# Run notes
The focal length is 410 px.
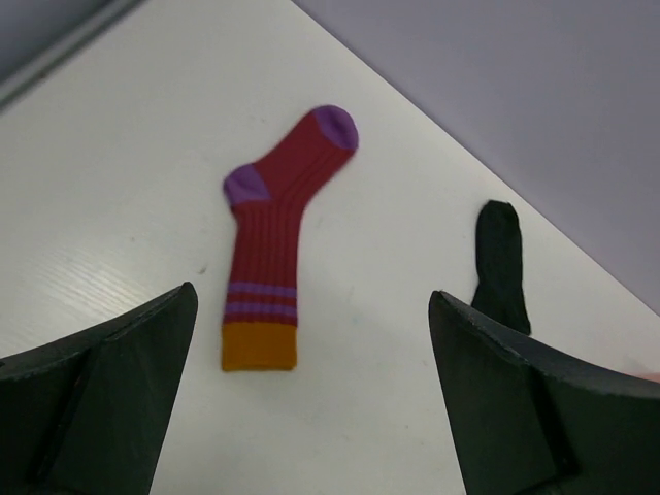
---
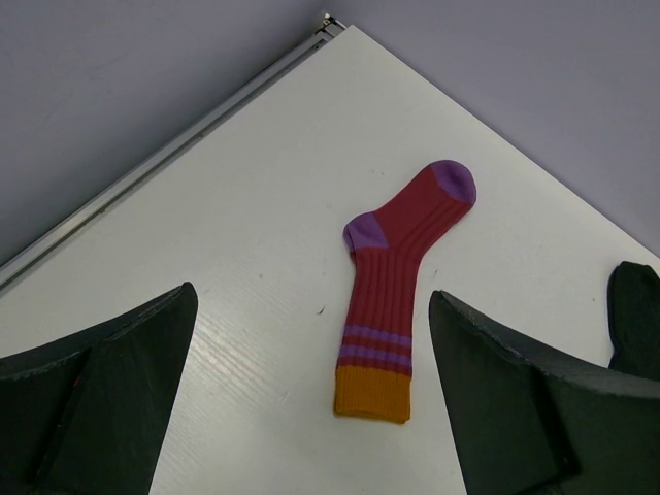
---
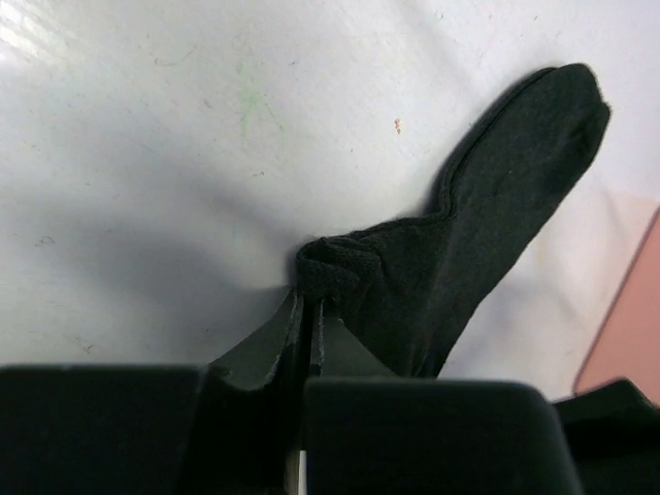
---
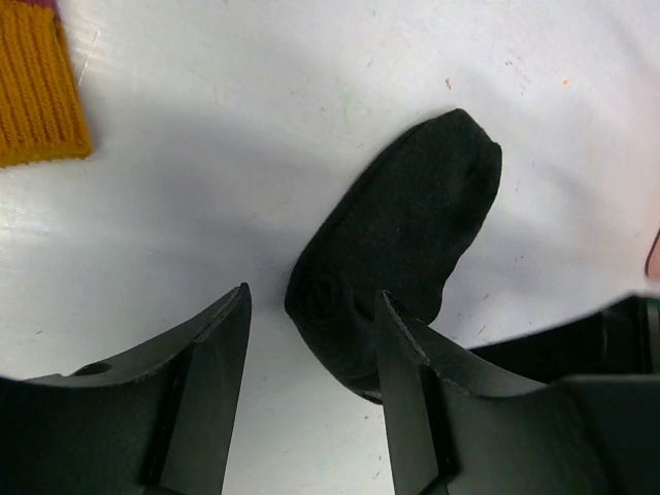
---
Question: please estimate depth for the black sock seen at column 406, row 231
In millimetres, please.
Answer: 220 millimetres

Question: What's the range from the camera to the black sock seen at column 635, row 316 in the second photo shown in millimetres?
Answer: 514 millimetres

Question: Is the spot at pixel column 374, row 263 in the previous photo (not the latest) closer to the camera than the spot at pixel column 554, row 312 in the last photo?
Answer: yes

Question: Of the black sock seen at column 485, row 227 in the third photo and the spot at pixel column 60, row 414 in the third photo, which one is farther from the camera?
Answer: the black sock seen at column 485, row 227 in the third photo

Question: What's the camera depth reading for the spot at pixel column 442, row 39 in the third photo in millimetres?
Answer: 163 millimetres

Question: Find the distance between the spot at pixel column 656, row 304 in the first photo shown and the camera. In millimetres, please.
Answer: 723 millimetres

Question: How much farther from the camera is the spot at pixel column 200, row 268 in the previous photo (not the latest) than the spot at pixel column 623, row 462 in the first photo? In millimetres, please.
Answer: 73 millimetres

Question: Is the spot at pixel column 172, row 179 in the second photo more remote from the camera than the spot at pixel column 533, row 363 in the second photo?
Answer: yes

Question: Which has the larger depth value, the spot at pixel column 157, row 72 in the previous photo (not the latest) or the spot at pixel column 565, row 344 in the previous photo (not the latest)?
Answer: the spot at pixel column 565, row 344 in the previous photo (not the latest)

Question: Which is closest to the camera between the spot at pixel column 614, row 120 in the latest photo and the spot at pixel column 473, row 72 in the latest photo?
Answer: the spot at pixel column 473, row 72 in the latest photo

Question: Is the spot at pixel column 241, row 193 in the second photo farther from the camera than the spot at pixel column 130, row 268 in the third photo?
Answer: yes

